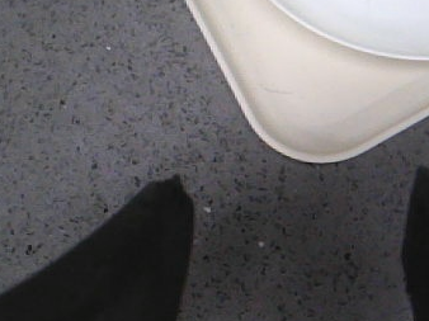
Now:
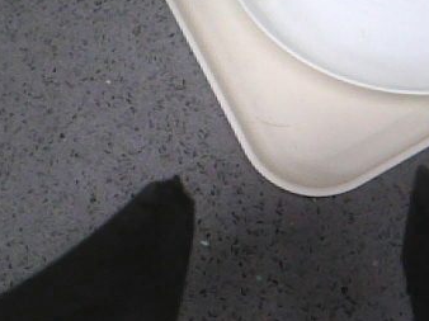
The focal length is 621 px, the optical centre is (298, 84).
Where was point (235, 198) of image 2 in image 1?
[237, 165]
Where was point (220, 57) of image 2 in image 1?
[221, 23]
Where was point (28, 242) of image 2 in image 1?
[30, 209]
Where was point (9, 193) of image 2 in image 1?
[10, 160]
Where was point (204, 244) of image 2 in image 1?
[207, 210]
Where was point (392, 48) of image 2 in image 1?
[397, 14]
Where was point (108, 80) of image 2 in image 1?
[108, 46]
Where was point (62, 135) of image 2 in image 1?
[63, 101]
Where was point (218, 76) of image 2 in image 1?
[220, 42]
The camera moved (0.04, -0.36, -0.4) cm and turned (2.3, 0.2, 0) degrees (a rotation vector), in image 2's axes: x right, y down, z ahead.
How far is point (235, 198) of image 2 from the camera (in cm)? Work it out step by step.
Match in image 1: (237, 165)
Lens distortion: small
Corrected for the turn = (237, 165) rotated by (-2.3, -0.2, 0) degrees = (234, 191)
Shift in y = 191 − 198 = -7 px, too small to triangulate
Estimated depth ≈ 26.1 cm
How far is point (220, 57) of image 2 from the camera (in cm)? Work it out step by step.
Match in image 1: (221, 23)
Lens distortion: small
Corrected for the turn = (221, 23) rotated by (-2.3, -0.2, 0) degrees = (219, 48)
Shift in y = 48 − 57 = -9 px, too small to triangulate
Estimated depth ≈ 28.2 cm
